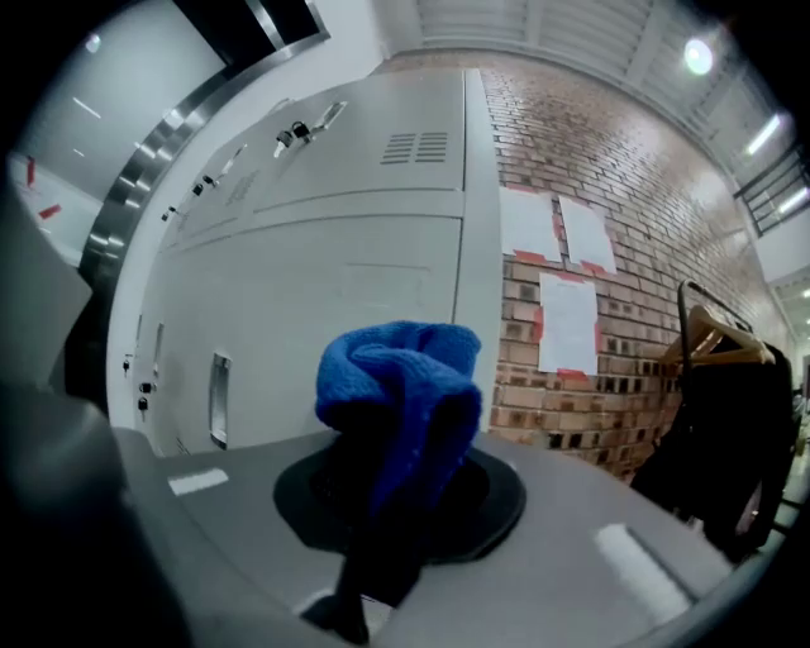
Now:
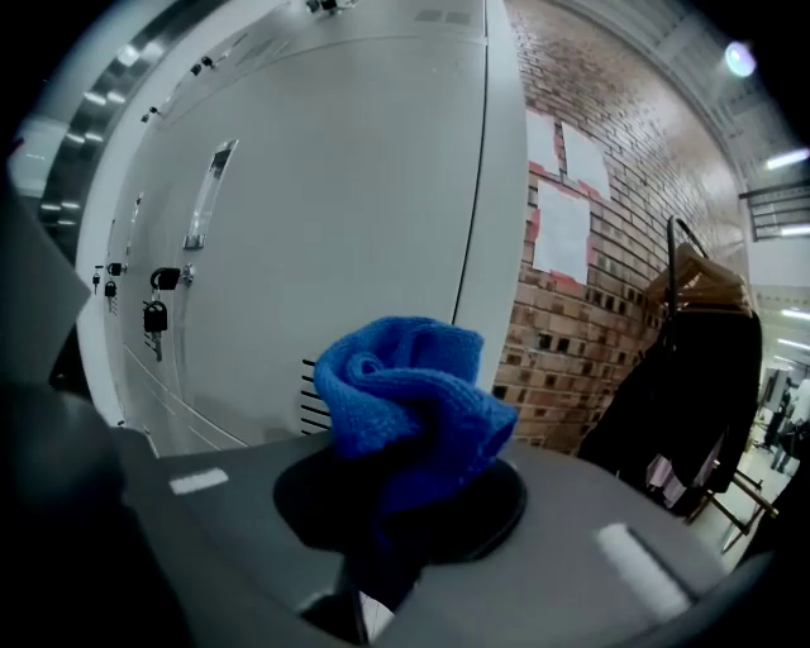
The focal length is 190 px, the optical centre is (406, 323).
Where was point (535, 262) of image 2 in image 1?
[541, 364]
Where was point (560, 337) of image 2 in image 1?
[571, 433]
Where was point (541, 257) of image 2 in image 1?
[546, 357]
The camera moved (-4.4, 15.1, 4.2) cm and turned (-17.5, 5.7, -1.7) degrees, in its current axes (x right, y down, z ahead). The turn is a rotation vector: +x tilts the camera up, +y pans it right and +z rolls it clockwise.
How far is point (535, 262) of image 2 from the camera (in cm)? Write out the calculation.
Same point in image 1: (541, 364)
Lens distortion: too large to triangulate
Depth: about 48.0 cm
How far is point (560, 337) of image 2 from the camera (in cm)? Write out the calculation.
Same point in image 1: (571, 433)
Lens distortion: too large to triangulate
Depth: about 50.1 cm
